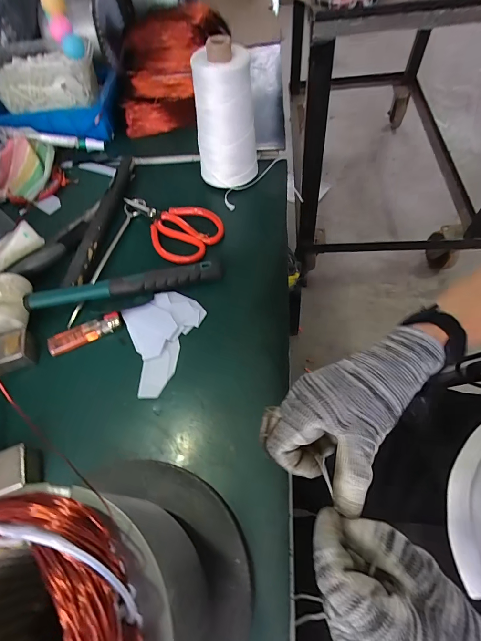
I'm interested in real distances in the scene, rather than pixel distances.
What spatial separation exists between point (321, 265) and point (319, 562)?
1194 mm

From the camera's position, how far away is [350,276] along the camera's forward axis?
1.306 meters

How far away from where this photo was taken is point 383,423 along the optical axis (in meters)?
0.244

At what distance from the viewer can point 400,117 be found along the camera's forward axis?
1769mm

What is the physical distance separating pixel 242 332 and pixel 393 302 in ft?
3.252

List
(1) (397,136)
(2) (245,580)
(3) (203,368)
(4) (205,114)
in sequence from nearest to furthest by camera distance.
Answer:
(2) (245,580)
(3) (203,368)
(4) (205,114)
(1) (397,136)

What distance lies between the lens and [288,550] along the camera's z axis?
0.292 m

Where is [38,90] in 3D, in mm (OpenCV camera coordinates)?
(-319, -364, 534)

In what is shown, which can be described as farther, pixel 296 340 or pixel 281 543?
pixel 296 340

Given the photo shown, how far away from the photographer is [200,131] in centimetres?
44.8

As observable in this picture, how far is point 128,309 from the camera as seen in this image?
41.6 cm

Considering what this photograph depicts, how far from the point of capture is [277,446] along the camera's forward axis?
9.76 inches

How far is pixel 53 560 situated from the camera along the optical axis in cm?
14.7

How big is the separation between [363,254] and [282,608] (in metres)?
1.216

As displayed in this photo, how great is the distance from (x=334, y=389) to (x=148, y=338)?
23.3 centimetres

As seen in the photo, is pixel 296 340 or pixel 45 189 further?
pixel 296 340

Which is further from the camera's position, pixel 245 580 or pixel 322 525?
pixel 245 580

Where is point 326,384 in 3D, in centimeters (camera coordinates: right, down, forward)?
(6.5, 4.8, 25.5)

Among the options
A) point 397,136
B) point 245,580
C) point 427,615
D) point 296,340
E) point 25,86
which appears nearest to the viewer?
point 427,615

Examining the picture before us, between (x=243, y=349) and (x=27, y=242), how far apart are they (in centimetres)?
31.2

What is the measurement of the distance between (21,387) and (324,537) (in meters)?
0.352

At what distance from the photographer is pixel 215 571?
0.885 feet

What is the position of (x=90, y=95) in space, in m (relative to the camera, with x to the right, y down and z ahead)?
(-0.247, -0.372, 0.559)
